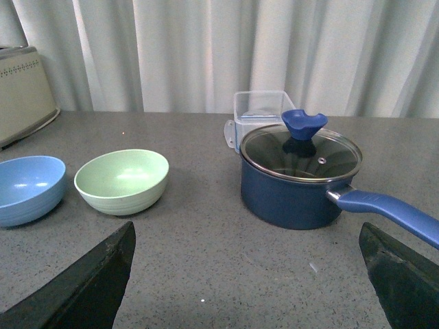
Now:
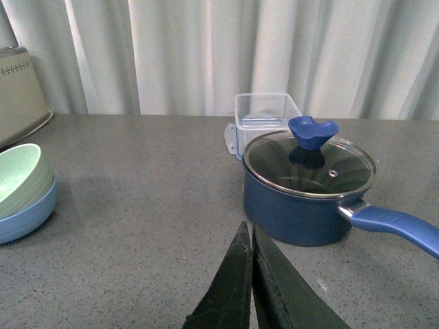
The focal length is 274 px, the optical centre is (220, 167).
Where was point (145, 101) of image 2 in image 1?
[148, 99]
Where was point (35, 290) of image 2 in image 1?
[49, 265]
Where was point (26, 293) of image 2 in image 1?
[41, 267]
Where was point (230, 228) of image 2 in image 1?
[228, 214]
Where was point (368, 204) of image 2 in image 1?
[353, 189]
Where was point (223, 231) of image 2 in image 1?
[221, 216]
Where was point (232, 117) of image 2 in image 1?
[232, 114]
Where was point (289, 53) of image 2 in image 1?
[286, 53]
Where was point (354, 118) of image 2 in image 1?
[349, 116]
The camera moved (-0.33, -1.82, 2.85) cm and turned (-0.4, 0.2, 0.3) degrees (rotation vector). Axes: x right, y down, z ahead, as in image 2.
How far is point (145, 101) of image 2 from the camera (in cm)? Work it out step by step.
Match in image 1: (148, 99)
Lens distortion: small
With the camera's turn undone = (148, 99) rotated by (0.4, -0.2, -0.3) degrees = (146, 97)
Shift in y = 97 - 101 = -4 px, too small to triangulate
Estimated depth: about 72.9 cm
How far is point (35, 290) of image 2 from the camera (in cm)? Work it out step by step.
Match in image 1: (49, 265)
Lens distortion: small
With the camera's turn undone = (49, 265) rotated by (0.4, -0.2, -0.3) degrees = (49, 264)
Shift in y = 264 - 290 = -26 px
Pixels from centre = 264 - 167 = 97 px
Depth = (focal length * move down - pixels from centre * move ahead) / shift = (274 * (-1.82) - 97 * 2.85) / (-26) = (-498.68 - 276.45) / (-26) = -775.13 / (-26) = 29.8 cm
